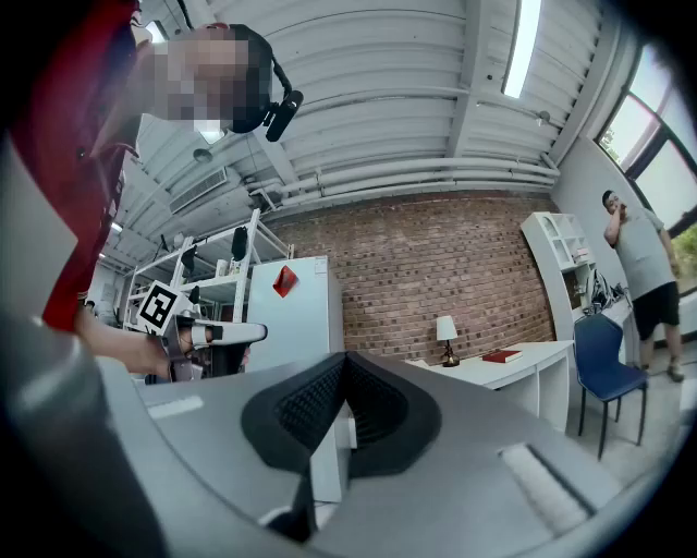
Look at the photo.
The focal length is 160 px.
* **pixel [406, 302] depth (from camera) (cm):** 139
* **pixel [416, 332] range from camera (cm):** 128
* **camera depth of the lamp at [443, 330] (cm):** 110
* **pixel [245, 213] camera range (cm):** 193
* **pixel [440, 210]/pixel [244, 264] closer to camera:** pixel [244, 264]
